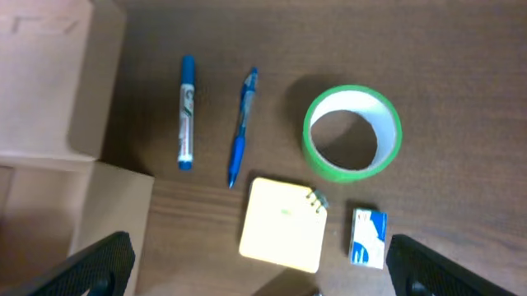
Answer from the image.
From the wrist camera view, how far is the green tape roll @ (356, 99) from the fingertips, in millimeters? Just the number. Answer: 217
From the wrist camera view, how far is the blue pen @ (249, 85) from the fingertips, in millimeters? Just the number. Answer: 243
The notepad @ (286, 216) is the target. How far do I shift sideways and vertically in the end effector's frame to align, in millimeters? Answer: right 25; down 107
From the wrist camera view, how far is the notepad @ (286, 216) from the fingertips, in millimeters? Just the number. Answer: 184
